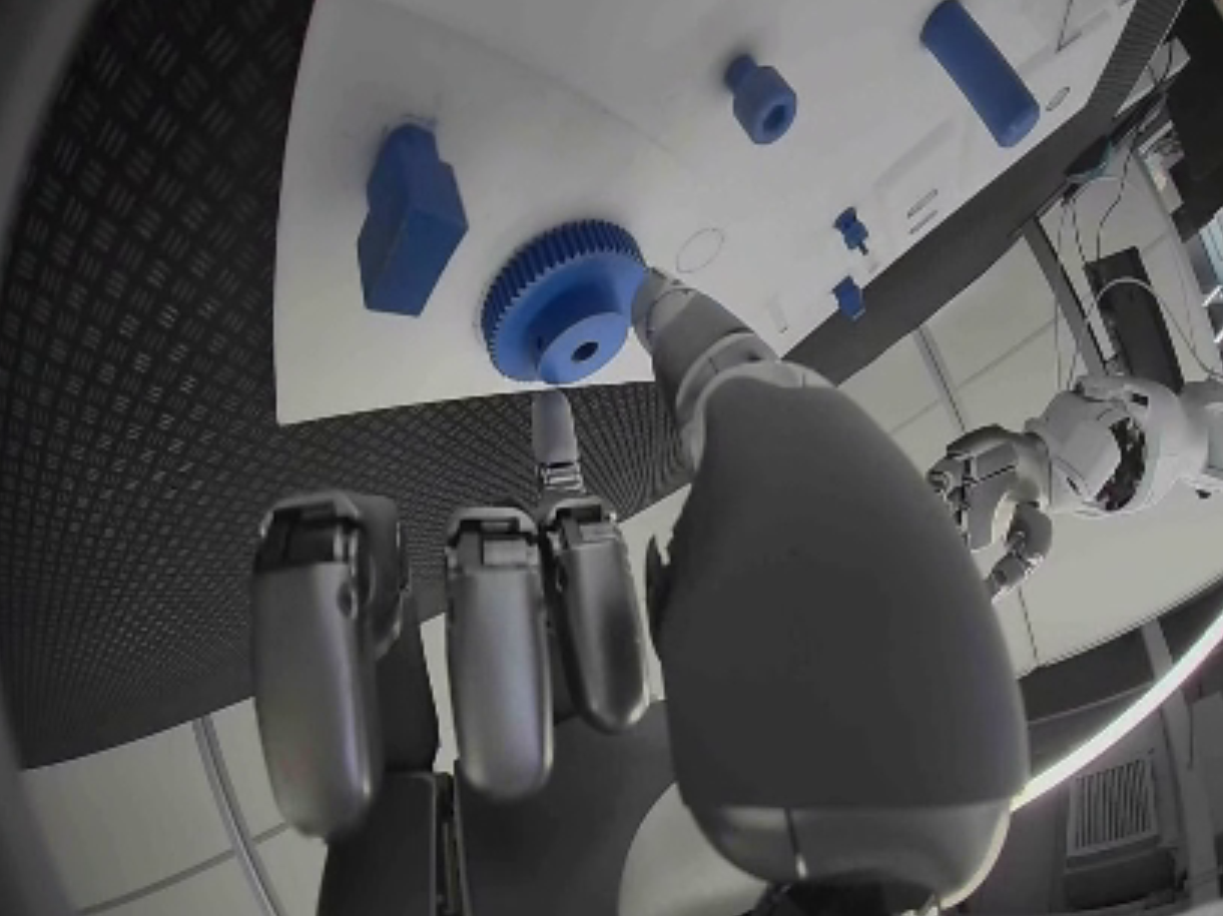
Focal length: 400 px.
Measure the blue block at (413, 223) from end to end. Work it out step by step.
True size ≈ 3.2 cm
Endpoints: (400, 312), (429, 128)
Size in the image = √((429 - 400)² + (312 - 128)²) = 186 px
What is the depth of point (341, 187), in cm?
6.3
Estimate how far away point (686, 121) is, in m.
0.097
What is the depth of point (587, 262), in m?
0.114
